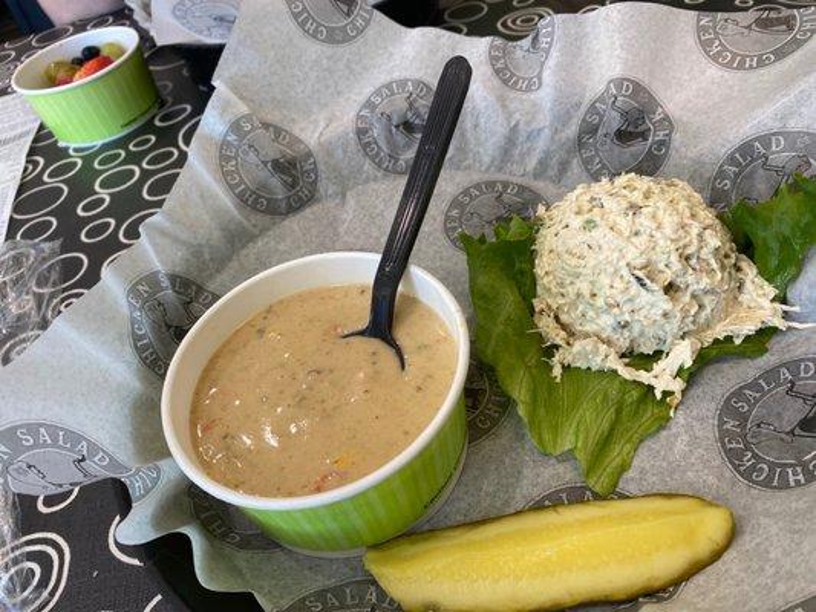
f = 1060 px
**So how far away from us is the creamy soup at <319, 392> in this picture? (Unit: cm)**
Roughly 39.9 cm from the viewpoint.

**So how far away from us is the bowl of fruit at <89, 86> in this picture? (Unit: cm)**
Roughly 59.1 cm from the viewpoint.

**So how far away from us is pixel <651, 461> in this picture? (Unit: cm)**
Roughly 40.5 cm from the viewpoint.

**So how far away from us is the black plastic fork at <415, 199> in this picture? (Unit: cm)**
Roughly 42.1 cm from the viewpoint.

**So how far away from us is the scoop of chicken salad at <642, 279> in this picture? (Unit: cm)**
Roughly 40.9 cm from the viewpoint.

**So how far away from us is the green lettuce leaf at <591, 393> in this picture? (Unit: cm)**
Roughly 42.5 cm from the viewpoint.

